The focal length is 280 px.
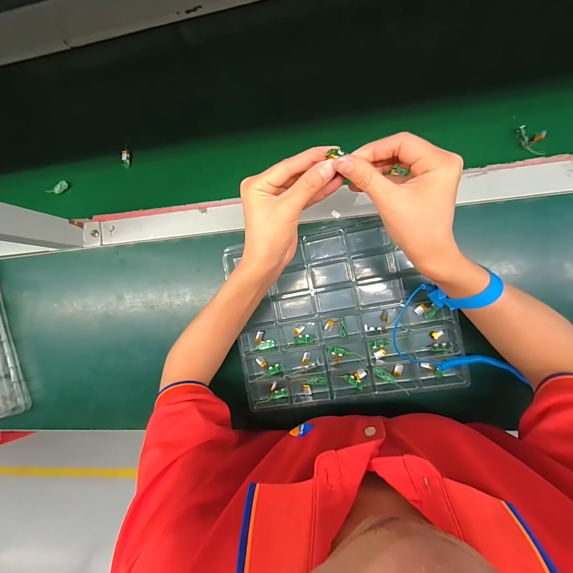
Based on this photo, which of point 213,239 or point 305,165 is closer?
point 305,165

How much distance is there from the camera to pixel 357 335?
15.41 inches

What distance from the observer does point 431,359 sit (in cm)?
37.5

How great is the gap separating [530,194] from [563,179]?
0.04m

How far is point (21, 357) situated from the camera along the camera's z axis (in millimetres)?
477

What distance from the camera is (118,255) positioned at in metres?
0.45

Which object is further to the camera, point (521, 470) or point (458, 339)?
point (458, 339)

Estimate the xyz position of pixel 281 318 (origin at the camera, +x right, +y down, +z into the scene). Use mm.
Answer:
(-8, 47, 404)

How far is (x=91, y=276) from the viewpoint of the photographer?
1.485 feet

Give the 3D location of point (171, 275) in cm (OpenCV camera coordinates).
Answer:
(-18.1, -1.8, 43.7)

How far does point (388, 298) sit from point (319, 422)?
18.6 cm

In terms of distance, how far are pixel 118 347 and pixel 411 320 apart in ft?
1.51

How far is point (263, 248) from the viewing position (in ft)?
0.84

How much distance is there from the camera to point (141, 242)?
44.2cm

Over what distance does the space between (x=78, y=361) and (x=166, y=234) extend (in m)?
0.27

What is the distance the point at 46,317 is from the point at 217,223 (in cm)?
34.3

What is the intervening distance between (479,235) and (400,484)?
314mm

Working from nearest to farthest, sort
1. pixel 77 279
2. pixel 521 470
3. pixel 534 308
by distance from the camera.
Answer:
pixel 521 470, pixel 534 308, pixel 77 279

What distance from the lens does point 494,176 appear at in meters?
0.36

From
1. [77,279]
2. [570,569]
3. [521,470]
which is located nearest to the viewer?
[570,569]

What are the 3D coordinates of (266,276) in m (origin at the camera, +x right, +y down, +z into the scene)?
(-0.020, -0.010, 0.277)

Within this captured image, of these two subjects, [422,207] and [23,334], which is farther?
[23,334]

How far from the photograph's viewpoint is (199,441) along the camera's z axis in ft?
0.92
